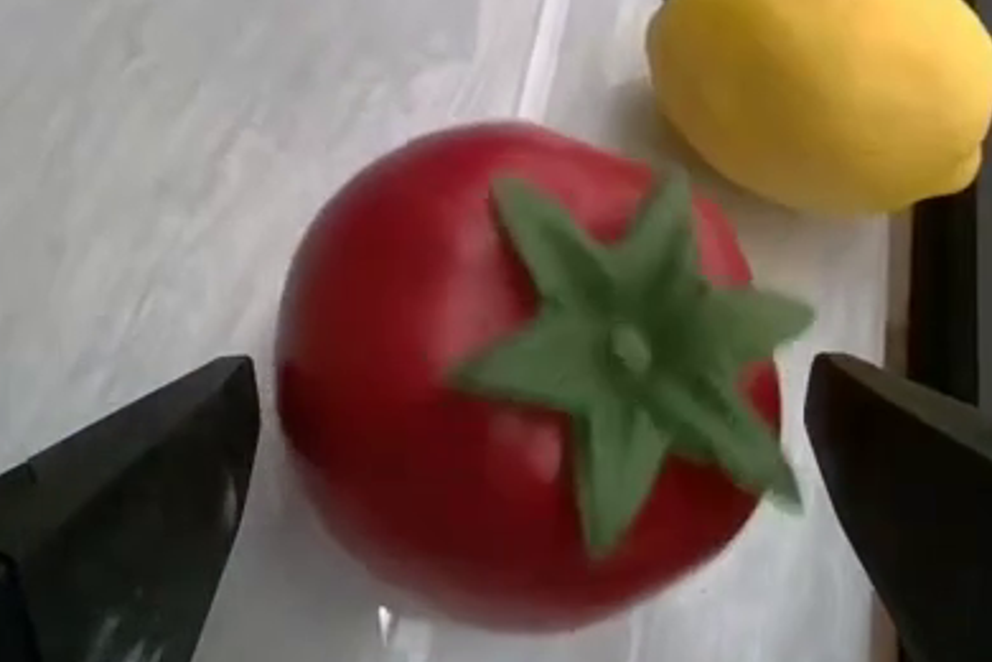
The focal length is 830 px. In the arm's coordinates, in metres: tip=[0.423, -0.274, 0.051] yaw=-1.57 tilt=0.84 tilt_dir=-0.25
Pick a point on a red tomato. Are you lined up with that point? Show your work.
Red tomato: at (522, 378)
Spot straight below the gripper: (538, 395)
Gap right in the image ≈ -0.007 m
Gap up in the image ≈ -0.002 m
Image right, in the arm's axes = (cos(yaw), sin(yaw)) = (cos(-1.57), sin(-1.57)) = (0.001, -1.000)
Image up, in the arm's axes = (-sin(yaw), cos(yaw)) = (1.000, 0.001)
Move = gap right · image right + gap up · image up = -0.007 · (0.001, -1.000) + (-0.002) · (1.000, 0.001) = (-0.002, 0.007) m
Target = tip + move = (0.423, -0.274) + (-0.002, 0.007) = (0.421, -0.267) m
Length of the move = √((-0.002)² + 0.007²) = 0.007 m
Lined up (within 0.02 m)? 0.007 < 0.02, so yes
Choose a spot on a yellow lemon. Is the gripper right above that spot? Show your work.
Yellow lemon: at (817, 67)
Spot straight below the gripper: (538, 395)
Gap right in the image ≈ 0.056 m
Gap up in the image ≈ 0.065 m
Image right, in the arm's axes = (cos(yaw), sin(yaw)) = (cos(-1.57), sin(-1.57)) = (0.001, -1.000)
Image up, in the arm's axes = (-sin(yaw), cos(yaw)) = (1.000, 0.001)
Move = gap right · image right + gap up · image up = 0.056 · (0.001, -1.000) + 0.065 · (1.000, 0.001) = (0.065, -0.056) m
Target = tip + move = (0.423, -0.274) + (0.065, -0.056) = (0.488, -0.330) m
Length of the move = √(0.065² + (-0.056)²) = 0.086 m
Lined up (within 0.02 m)? 0.086 ≥ 0.02, so no
